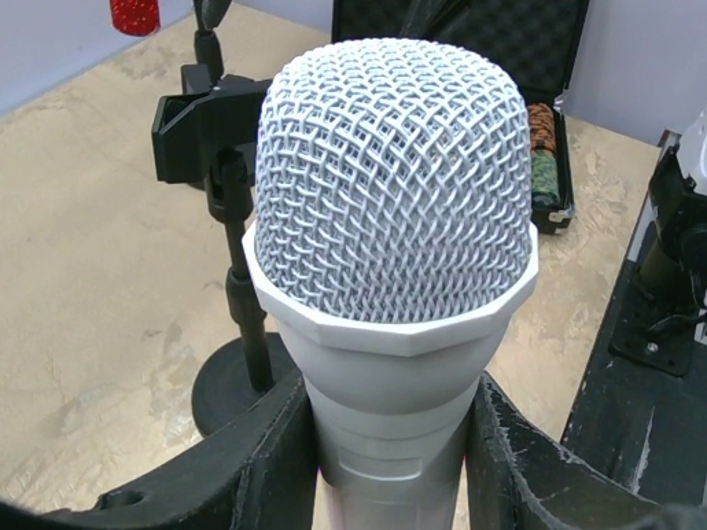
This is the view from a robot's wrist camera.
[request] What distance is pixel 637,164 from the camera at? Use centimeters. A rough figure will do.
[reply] 71 cm.
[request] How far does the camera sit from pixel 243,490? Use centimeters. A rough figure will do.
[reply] I'd say 8 cm.
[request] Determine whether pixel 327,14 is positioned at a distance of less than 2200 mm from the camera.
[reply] yes
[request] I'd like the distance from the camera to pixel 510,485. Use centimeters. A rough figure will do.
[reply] The camera is 8 cm from pixel 510,485.
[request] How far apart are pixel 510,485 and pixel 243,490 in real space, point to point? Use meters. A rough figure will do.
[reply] Best guess: 0.04 m.
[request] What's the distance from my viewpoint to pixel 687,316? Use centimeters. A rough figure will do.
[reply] It's roughly 52 cm from the lens.
